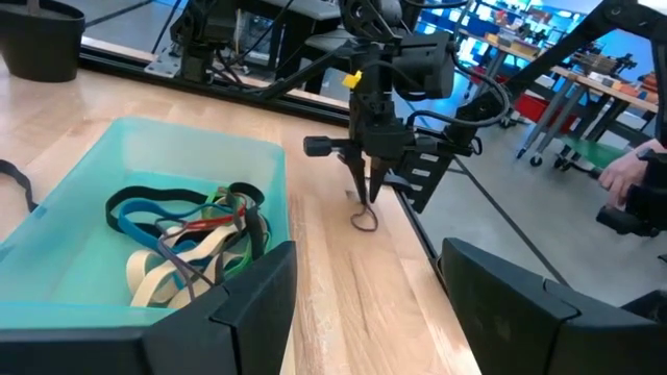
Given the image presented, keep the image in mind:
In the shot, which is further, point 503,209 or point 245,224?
point 503,209

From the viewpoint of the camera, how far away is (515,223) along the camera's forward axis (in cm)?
254.6

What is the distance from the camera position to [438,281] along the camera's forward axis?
1.320 ft

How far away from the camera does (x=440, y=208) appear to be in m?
2.408

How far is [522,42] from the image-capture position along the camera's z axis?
418.6cm

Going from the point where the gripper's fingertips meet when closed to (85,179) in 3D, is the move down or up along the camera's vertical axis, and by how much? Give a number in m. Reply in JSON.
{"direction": "up", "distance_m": 0.030}

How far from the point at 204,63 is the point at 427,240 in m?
0.513

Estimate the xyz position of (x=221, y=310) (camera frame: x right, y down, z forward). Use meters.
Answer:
(-0.021, 0.022, 0.063)

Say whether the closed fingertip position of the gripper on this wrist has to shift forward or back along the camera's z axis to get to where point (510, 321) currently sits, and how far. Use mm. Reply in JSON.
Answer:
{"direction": "back", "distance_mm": 38}

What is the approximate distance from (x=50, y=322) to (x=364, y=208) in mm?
361

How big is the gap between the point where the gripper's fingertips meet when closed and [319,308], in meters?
0.229

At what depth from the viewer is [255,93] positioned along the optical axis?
674mm

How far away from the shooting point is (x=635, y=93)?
332.1cm

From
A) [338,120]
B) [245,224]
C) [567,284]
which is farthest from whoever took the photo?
[567,284]

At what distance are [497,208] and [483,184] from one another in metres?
0.466

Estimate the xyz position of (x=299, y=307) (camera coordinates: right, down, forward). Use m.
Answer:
(-0.034, 0.108, 0.313)

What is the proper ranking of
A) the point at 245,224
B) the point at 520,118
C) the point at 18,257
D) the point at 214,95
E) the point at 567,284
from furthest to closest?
the point at 520,118, the point at 567,284, the point at 214,95, the point at 245,224, the point at 18,257

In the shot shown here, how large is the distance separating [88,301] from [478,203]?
2.733 metres

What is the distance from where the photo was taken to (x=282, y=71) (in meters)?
1.155

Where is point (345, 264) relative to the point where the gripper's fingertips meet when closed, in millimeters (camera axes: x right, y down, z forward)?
(0, 63, 271)

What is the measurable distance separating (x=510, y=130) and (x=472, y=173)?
7.766 feet

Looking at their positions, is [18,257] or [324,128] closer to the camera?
[18,257]

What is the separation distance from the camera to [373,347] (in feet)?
0.988

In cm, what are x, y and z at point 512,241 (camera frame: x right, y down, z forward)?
(121.6, 34.4, 232.3)

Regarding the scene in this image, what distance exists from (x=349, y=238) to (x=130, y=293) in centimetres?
23.7

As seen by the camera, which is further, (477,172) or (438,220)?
(477,172)

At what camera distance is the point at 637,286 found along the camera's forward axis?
2310 millimetres
